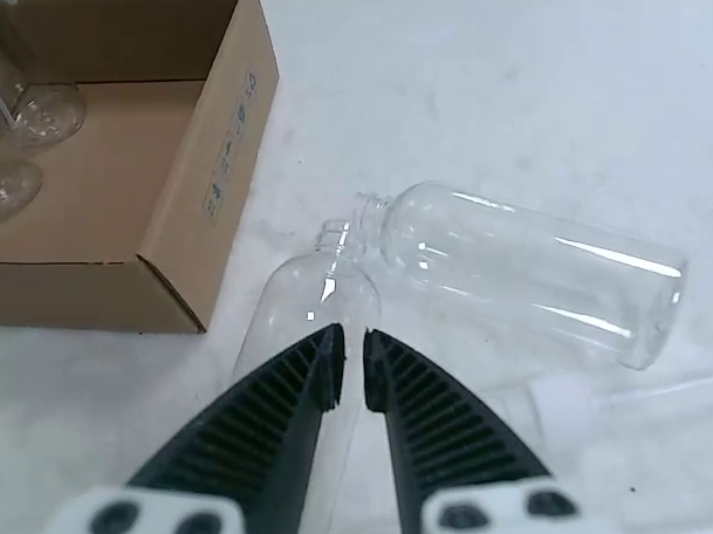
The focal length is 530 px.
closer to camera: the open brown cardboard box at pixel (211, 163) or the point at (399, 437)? point at (399, 437)
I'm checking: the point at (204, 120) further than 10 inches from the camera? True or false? false
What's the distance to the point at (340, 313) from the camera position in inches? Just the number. 8.1
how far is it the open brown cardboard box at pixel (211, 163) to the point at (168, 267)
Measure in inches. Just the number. 2.1
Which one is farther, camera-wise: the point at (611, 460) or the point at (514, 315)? point at (514, 315)
